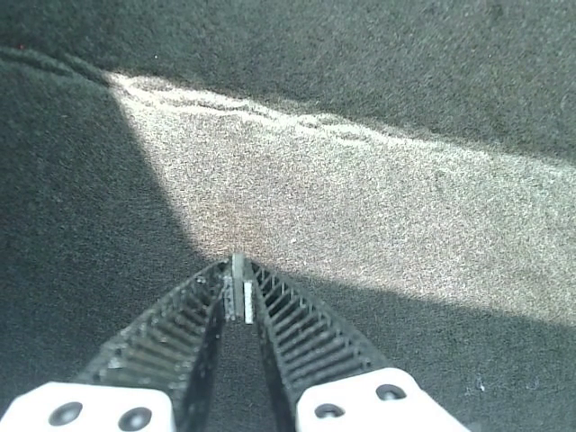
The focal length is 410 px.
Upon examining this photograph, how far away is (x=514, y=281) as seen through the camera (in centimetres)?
22.2

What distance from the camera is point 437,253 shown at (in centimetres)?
21.8

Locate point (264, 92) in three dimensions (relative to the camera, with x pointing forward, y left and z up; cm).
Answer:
(19.6, 0.7, 5.6)

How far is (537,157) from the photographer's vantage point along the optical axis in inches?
8.02

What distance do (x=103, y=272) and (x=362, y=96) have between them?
0.533 ft

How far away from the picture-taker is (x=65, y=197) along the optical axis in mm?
210

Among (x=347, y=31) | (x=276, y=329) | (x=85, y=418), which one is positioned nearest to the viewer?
(x=85, y=418)

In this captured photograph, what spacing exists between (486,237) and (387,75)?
3.91 inches

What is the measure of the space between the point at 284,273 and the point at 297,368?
13.1 centimetres

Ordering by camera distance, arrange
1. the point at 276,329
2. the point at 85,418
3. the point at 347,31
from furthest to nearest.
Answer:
the point at 347,31
the point at 276,329
the point at 85,418

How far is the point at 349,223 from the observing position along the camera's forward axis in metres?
0.214

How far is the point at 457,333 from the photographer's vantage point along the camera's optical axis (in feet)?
0.757

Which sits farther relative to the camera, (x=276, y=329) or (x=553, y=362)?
(x=553, y=362)

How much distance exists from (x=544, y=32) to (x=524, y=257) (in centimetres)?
11.2

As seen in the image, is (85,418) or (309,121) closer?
(85,418)

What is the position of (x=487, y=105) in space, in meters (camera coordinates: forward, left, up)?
(0.197, -0.100, 0.050)

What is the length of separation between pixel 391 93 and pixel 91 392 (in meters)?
0.174

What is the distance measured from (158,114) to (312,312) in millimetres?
135

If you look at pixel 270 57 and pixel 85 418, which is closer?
pixel 85 418

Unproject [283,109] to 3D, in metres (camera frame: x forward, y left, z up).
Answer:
(0.198, -0.003, 0.049)

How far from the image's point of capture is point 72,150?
204 millimetres

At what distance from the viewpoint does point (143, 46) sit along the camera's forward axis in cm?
19.0

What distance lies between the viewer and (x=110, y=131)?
7.92 inches
